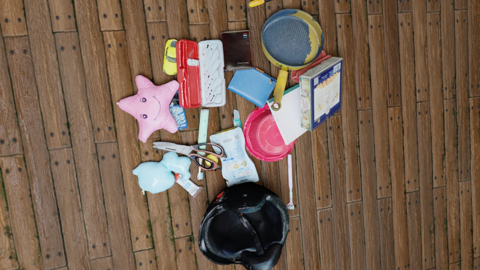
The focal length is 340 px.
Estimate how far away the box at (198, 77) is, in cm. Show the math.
Endpoints: (203, 40), (203, 106)
True size ≈ 19.9 cm
Size in the image = 106 - 40 = 66 px
Depth = focal length × true size / size in the image = 340 × 19.9 / 66 = 102.5 cm
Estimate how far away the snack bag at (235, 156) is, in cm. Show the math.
Endpoints: (225, 130), (243, 182)
True size ≈ 17.8 cm
Size in the image = √((243 - 225)² + (182 - 130)²) = 55 px
Depth = focal length × true size / size in the image = 340 × 17.8 / 55 = 110.0 cm
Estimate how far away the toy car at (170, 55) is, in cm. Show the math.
Endpoints: (170, 39), (169, 75)
True size ≈ 10.7 cm
Size in the image = √((170 - 169)² + (75 - 39)²) = 36 px
Depth = focal length × true size / size in the image = 340 × 10.7 / 36 = 101.1 cm
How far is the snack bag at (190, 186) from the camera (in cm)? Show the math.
Endpoints: (174, 173), (198, 194)
True size ≈ 10.0 cm
Size in the image = √((198 - 174)² + (194 - 173)²) = 32 px
Depth = focal length × true size / size in the image = 340 × 10.0 / 32 = 106.2 cm
